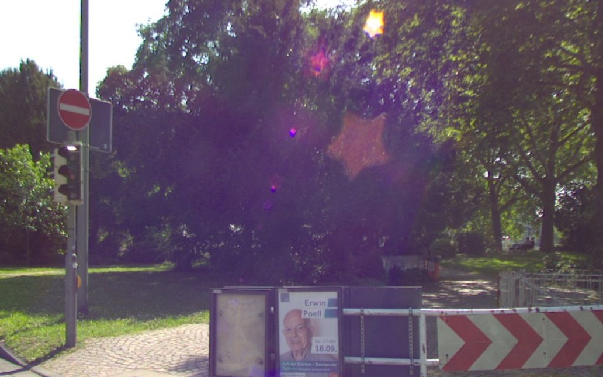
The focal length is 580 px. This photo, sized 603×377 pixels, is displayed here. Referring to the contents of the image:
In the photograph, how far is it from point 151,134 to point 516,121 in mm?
11390

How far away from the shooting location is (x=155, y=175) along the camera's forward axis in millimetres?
19261

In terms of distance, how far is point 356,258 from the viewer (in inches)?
714

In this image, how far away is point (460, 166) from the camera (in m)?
25.3

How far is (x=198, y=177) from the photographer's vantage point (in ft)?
59.1

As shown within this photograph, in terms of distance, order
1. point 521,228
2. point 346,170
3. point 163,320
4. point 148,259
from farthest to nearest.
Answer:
point 521,228 > point 148,259 > point 346,170 > point 163,320

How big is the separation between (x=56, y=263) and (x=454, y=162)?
72.9ft

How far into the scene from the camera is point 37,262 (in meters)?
31.3

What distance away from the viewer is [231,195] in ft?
57.8

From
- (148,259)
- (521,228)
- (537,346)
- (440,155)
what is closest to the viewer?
(537,346)

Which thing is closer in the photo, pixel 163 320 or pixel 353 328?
pixel 353 328

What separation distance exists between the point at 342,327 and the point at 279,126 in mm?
12521

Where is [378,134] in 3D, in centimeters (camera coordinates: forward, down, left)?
(2017, -174, -255)

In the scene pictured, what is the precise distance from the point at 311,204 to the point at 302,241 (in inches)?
80.7

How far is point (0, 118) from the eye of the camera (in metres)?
32.4

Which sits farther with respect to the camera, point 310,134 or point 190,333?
point 310,134

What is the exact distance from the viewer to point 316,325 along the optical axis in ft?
17.9

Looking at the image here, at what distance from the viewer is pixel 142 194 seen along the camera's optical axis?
21757 millimetres

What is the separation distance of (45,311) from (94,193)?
23.1 meters

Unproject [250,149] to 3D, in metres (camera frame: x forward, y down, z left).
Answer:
(15.65, -1.01, 1.37)

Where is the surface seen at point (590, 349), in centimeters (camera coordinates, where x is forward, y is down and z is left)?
(559, 146, -267)

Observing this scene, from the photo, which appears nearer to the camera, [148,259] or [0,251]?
[148,259]

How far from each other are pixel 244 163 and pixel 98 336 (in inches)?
302
